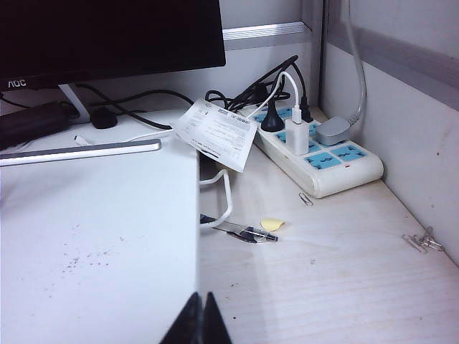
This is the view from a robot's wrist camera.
- range to the folded paper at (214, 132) from gripper tips (cm): 36.4
- TCP lateral offset to the power strip (cm; positive means left): -11.6
- end effector approach distance the power strip (cm): 34.3
- sideways move to the pen (cm; use signs: + is left): -1.6
